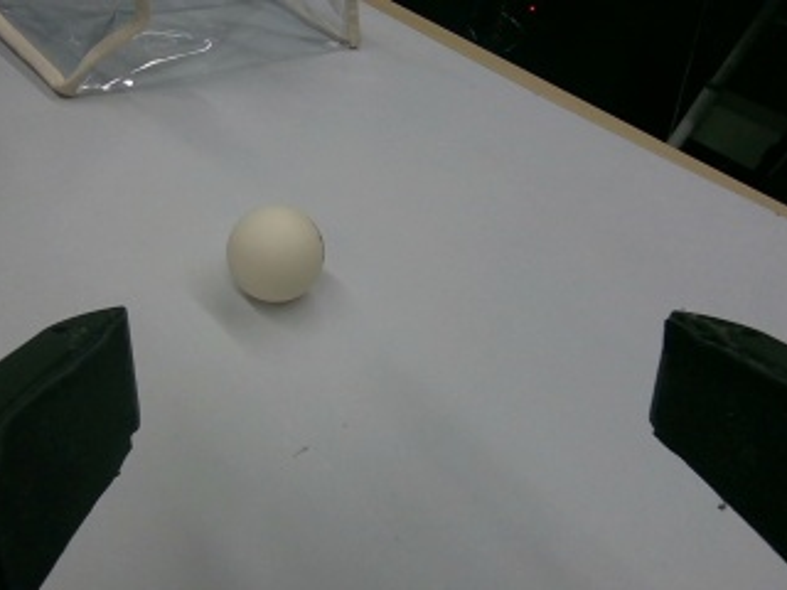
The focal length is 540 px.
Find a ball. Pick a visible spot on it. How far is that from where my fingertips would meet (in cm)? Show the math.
Where the fingertips would meet: at (390, 325), depth ≈ 11.2 cm
Ball: at (276, 254), depth ≈ 20.4 cm
Forward = object depth − fingertip depth = 20.4 − 11.2 = 9.2 cm
Right of the fingertips ≈ -3.6 cm
Down from the fingertips ≈ -2.2 cm
Straight-line distance = √(forward² + right² + down²) = √(9.2² + (-3.6)² + (-2.2)²) = 10.1 cm
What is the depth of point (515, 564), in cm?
17.0
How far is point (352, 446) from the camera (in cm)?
18.9
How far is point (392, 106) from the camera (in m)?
0.38
